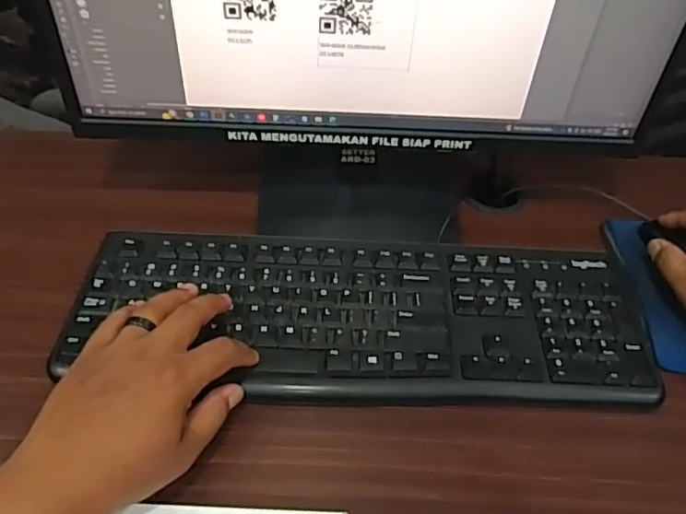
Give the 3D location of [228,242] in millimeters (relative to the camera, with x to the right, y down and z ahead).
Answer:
(-99, -12, 493)

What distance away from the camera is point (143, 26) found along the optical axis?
43.7 cm

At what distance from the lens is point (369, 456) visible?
383 millimetres

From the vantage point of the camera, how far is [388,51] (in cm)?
45.2

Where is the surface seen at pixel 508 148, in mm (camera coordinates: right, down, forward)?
(167, -110, 579)

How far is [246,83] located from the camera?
473 millimetres

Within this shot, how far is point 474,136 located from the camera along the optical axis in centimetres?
50.5

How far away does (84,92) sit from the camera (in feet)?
1.555

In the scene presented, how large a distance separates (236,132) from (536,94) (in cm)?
25.7

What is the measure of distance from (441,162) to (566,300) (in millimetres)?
190

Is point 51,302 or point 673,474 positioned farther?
point 51,302

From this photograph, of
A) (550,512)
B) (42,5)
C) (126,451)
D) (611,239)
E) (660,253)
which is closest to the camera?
(126,451)

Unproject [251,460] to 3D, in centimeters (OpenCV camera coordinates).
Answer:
(-6.1, 13.5, 37.9)

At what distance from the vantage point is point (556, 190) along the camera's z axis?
58.4cm

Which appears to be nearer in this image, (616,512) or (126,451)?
(126,451)

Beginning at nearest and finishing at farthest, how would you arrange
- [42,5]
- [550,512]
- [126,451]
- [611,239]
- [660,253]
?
[126,451] → [550,512] → [42,5] → [660,253] → [611,239]

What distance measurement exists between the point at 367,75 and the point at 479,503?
1.075 feet

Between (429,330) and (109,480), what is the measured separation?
0.239 metres

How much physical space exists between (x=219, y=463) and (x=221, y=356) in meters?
0.074

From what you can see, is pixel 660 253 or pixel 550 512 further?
pixel 660 253

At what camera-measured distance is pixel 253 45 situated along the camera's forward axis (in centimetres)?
45.1

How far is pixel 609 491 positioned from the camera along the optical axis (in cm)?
37.6

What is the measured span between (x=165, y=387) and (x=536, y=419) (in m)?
0.250
